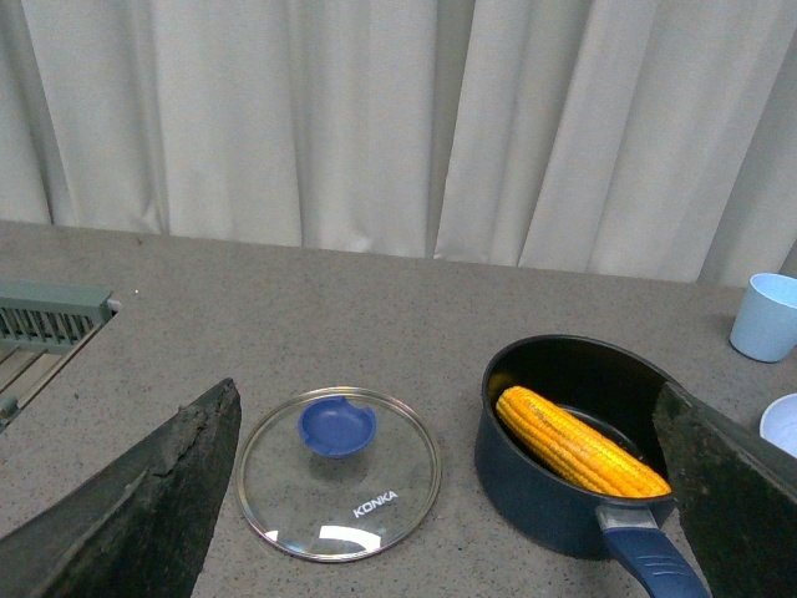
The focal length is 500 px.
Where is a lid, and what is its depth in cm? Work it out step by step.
Position in the image: (339, 474)
Edges: (240, 507), (435, 442)
Size in the image = √((435 - 240)² + (507 - 442)²) = 206 px
Actual size ≈ 17.0 cm
Depth = focal length · actual size / size in the image = 500 · 17.0 / 206 = 41.3 cm
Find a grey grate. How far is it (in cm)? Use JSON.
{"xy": [44, 317], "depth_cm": 61.3}
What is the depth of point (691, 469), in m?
0.09
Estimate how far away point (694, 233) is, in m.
0.69
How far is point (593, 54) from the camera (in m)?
0.56
